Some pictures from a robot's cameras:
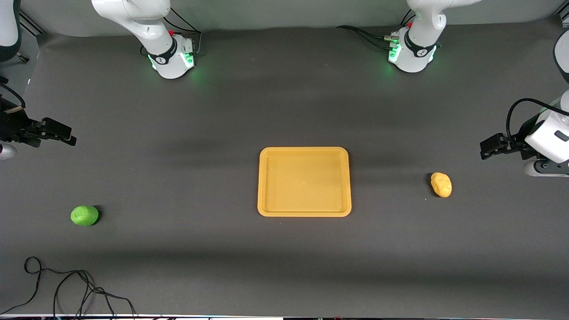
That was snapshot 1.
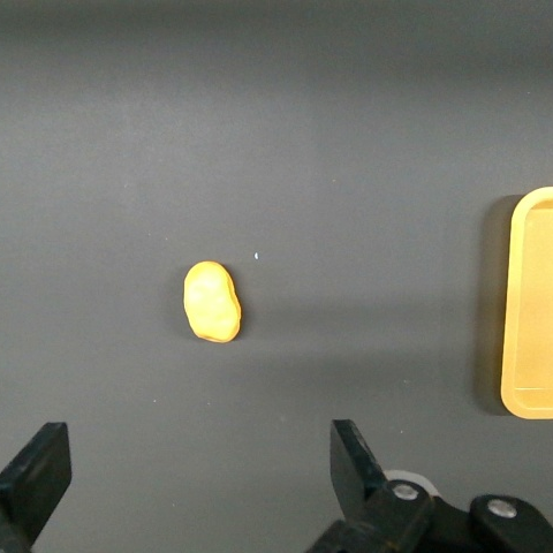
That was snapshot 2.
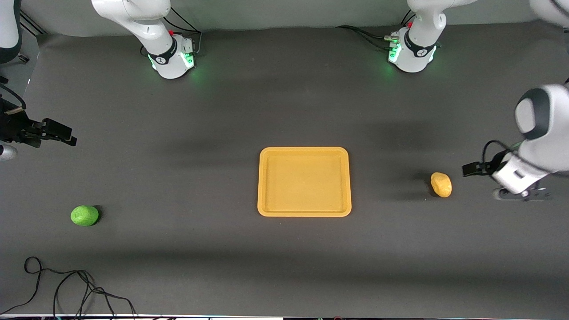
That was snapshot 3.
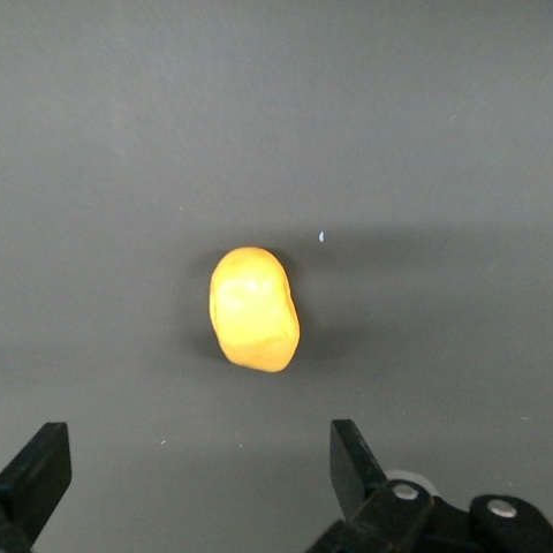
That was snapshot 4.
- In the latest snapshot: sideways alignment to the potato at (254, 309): right 0.026 m
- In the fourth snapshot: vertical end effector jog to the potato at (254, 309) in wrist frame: up 0.032 m
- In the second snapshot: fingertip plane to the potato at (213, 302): 0.320 m
